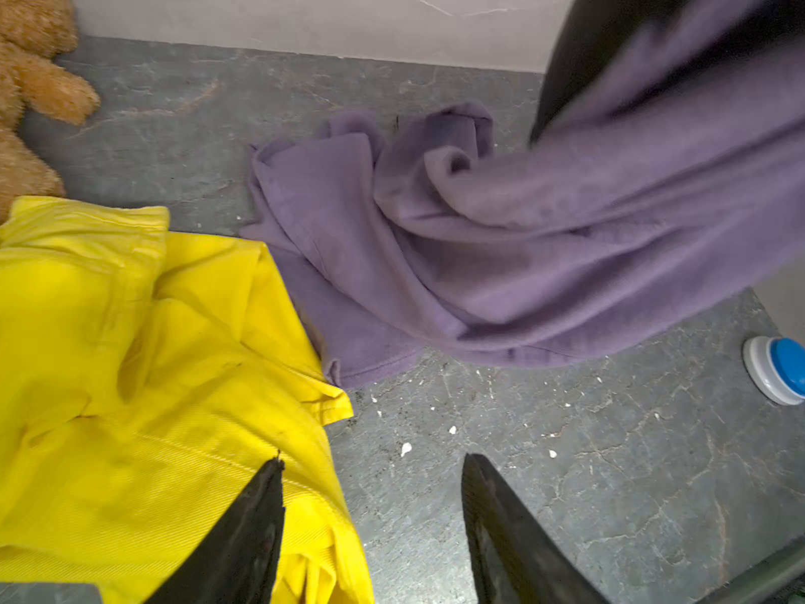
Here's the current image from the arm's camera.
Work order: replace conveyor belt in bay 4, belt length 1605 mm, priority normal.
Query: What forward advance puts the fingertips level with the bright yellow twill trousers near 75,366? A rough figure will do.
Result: 9 cm.
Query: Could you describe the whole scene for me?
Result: A bright yellow garment and a purple cloth lie crumpled on a worn grey surface, with part of the purple cloth raised towards the camera. A fuzzy brown plush toy is partly visible at the top left, and a round white and blue object sits at the right. Two dark gripper fingers reach in from the bottom edge.
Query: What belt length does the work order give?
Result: The work order gives a belt length of 1605 mm.
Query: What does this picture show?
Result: It shows a gripper's view of yellow and purple fabric items on a scuffed grey surface, with part of a brown plush toy and a small blue and white object nearby.
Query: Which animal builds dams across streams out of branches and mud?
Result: The beaver.
